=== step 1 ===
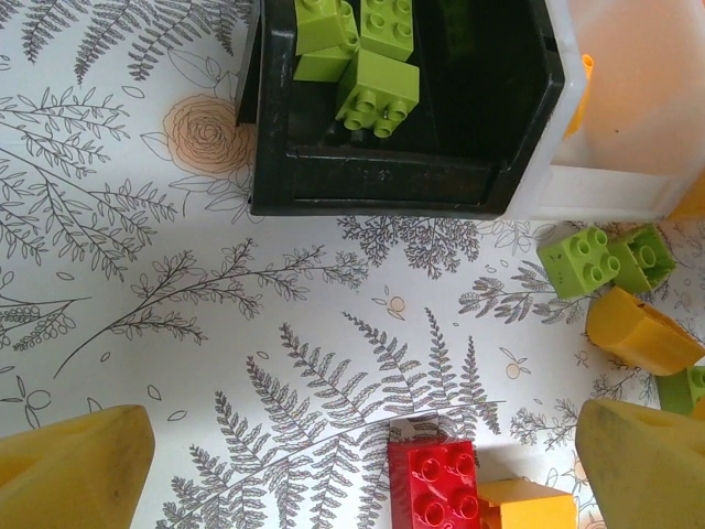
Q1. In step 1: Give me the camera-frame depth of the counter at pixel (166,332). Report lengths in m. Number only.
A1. 0.168

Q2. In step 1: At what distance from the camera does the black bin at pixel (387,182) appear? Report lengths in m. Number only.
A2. 0.178

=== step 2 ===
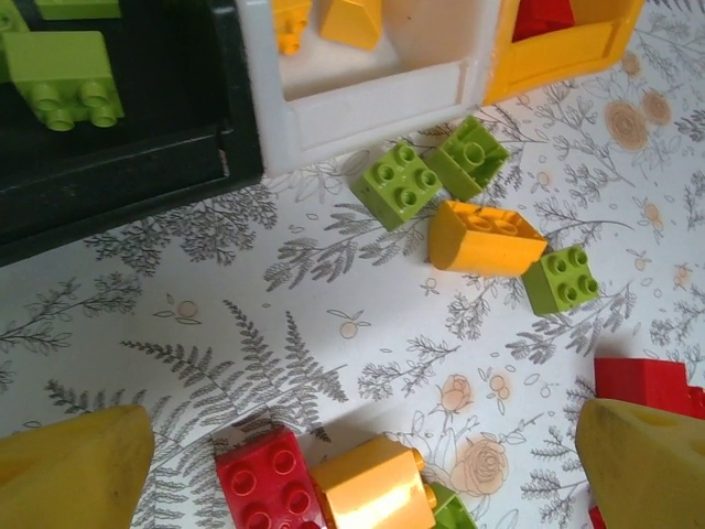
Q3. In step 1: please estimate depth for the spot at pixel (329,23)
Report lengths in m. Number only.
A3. 0.179

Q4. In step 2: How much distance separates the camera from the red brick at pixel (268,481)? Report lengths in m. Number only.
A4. 0.164

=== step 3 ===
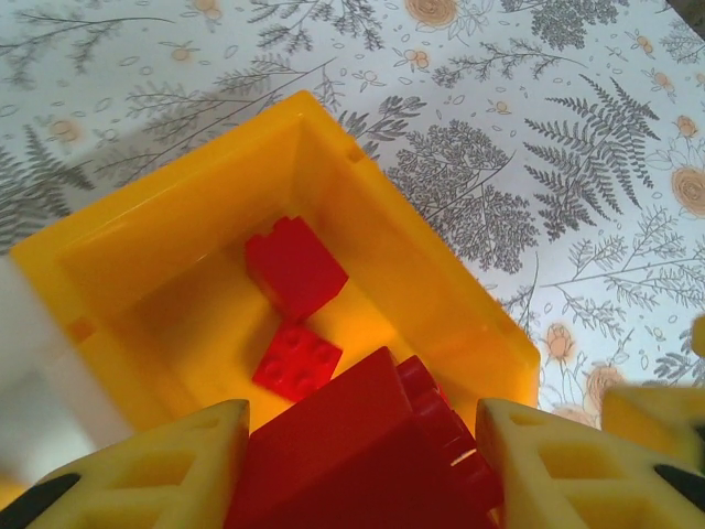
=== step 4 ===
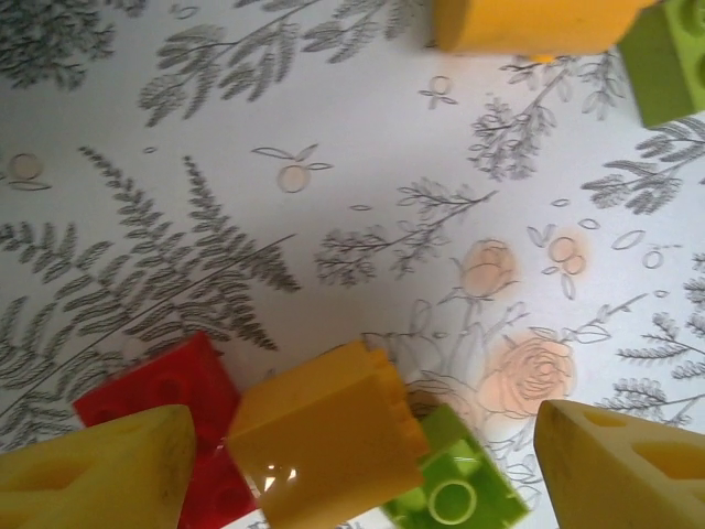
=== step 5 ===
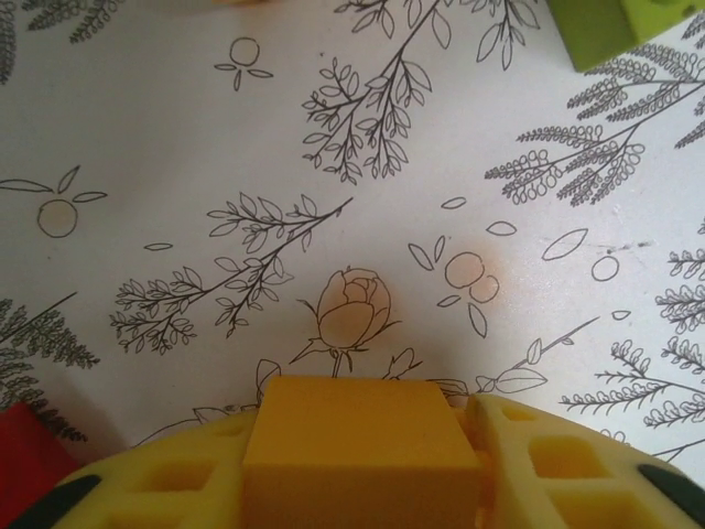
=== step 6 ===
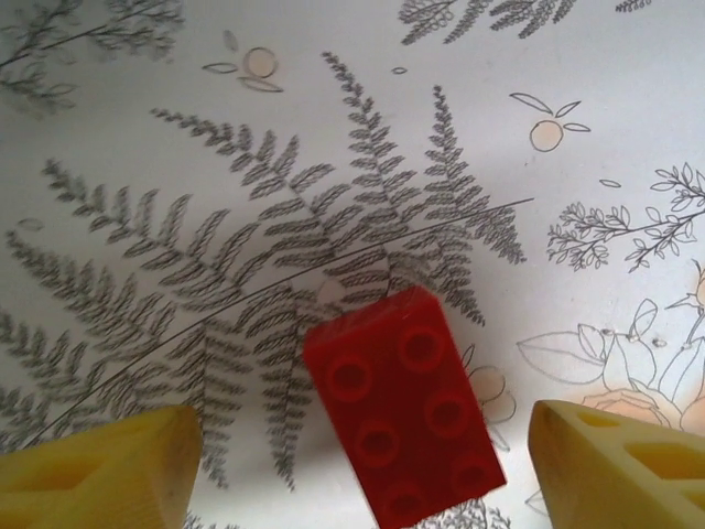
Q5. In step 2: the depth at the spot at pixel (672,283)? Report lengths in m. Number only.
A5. 0.289

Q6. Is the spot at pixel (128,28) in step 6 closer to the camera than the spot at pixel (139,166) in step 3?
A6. Yes.

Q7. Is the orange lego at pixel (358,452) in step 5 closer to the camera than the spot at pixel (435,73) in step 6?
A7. Yes.

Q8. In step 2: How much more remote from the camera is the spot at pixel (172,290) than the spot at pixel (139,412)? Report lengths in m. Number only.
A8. 0.094

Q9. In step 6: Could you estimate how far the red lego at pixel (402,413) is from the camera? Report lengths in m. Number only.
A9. 0.092

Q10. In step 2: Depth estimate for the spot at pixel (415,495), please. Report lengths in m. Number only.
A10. 0.169

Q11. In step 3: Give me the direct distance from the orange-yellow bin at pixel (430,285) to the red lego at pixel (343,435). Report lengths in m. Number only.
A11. 0.106

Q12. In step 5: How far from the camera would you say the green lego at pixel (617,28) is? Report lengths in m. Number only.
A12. 0.073

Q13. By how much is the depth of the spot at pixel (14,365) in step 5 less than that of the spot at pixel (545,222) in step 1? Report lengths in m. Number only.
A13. 0.163

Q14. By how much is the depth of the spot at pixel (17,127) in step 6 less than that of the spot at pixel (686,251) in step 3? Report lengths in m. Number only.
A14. 0.195

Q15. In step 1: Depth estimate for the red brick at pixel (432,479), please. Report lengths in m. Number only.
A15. 0.169

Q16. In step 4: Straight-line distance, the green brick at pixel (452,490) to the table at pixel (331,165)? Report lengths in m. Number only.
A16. 0.099

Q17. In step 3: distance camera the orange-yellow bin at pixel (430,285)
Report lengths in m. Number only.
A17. 0.174

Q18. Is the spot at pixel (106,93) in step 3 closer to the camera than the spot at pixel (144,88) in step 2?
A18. No.

